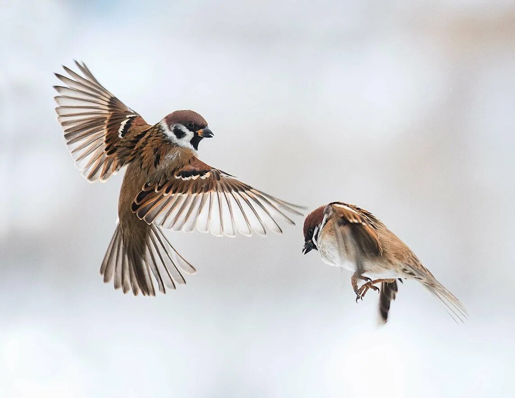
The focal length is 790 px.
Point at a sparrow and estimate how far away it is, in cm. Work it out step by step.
Pixel: (155, 183)
Opposite edges: (56, 74), (214, 234)
Size in pixels = √((214 − 56)² + (234 − 74)²) = 225 px
True size ≈ 15.6 cm
Depth = focal length × true size / size in pixels = 790 × 15.6 / 225 = 54.8 cm
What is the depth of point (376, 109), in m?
0.698
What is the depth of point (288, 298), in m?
0.672
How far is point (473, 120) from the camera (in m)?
0.711
